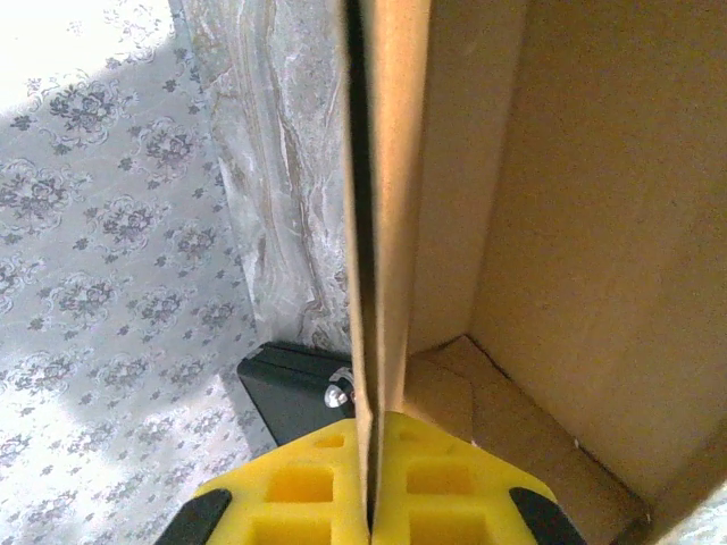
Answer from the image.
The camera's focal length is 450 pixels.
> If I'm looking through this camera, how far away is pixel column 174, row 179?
Approx. 46.8cm.
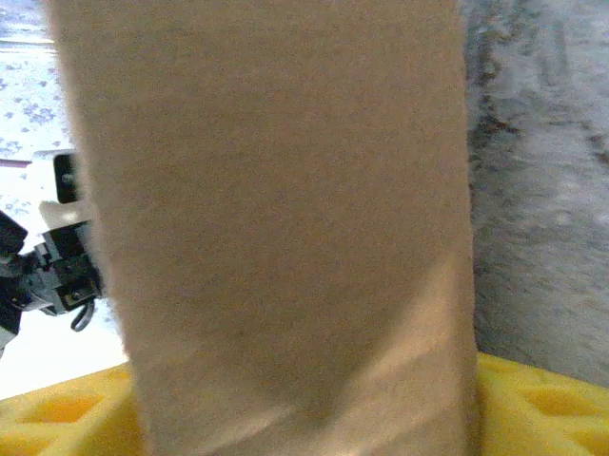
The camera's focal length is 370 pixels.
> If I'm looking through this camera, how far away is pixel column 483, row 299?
Approx. 10.7cm.
